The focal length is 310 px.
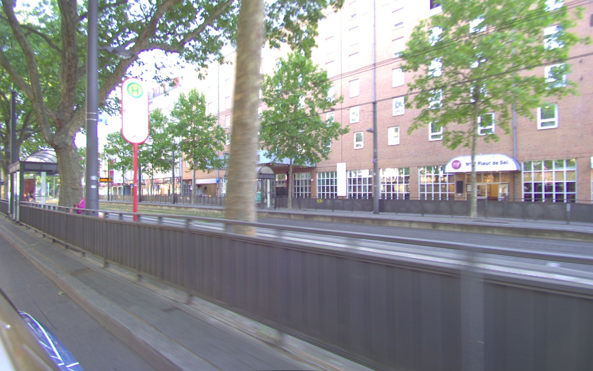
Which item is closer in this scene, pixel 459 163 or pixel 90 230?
pixel 90 230

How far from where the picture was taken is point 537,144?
2268 cm

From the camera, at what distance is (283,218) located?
717 inches

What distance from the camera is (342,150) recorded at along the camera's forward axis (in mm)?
33763

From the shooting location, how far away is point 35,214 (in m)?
10.1

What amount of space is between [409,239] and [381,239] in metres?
0.89

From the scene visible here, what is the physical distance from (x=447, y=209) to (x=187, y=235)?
12.4 metres

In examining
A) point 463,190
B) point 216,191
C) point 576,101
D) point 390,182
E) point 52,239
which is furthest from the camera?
point 216,191

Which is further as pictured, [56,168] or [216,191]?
[216,191]

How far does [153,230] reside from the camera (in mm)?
10551

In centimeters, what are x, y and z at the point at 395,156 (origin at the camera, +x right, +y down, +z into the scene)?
(1004, -259, 2975)

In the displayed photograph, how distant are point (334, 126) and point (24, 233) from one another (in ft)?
57.3

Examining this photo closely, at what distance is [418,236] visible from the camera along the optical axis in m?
10.7

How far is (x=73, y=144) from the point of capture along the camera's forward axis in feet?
39.6

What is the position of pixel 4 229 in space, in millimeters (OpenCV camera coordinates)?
(-11253, 1722, 12071)

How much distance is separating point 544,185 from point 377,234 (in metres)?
18.9

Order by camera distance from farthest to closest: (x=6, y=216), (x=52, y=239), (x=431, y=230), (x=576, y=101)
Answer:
(x=576, y=101), (x=6, y=216), (x=431, y=230), (x=52, y=239)

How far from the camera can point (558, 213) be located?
12.4 metres

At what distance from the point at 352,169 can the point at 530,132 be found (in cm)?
1527

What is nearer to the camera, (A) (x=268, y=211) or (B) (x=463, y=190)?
(A) (x=268, y=211)

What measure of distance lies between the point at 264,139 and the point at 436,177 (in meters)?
19.8

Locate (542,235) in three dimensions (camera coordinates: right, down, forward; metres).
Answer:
(8.22, 1.63, 10.13)

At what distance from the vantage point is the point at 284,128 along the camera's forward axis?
2175 centimetres
